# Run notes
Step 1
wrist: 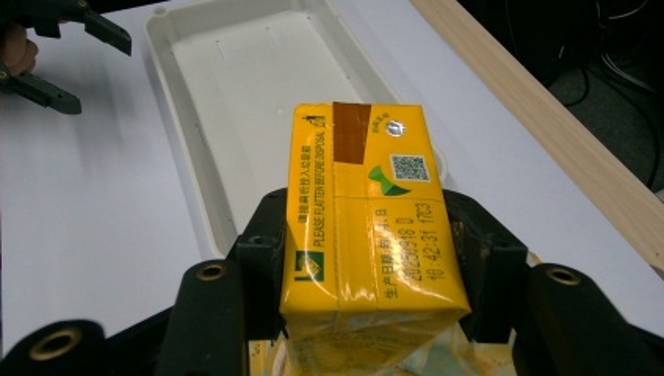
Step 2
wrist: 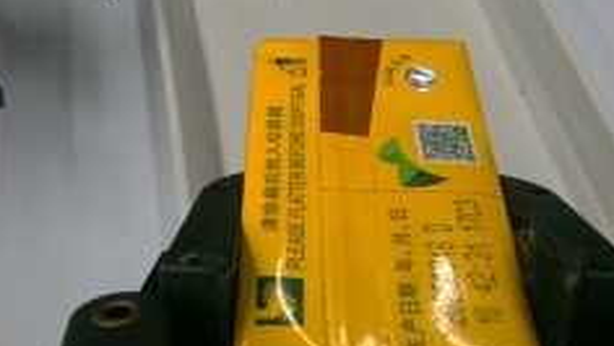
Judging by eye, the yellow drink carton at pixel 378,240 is 0.080 metres from the camera.
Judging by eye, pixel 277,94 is 0.095 metres from the camera.
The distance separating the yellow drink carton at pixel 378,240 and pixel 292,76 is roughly 0.034 metres.
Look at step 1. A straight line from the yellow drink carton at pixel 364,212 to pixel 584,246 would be 0.317 metres long.
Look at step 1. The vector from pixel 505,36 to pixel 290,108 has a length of 1.268 metres.
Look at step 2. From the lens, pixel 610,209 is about 0.269 metres away.
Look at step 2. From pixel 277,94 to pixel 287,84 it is 0.003 metres.
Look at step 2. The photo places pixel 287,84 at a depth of 0.097 metres.
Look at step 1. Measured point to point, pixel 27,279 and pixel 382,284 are 0.332 metres apart.
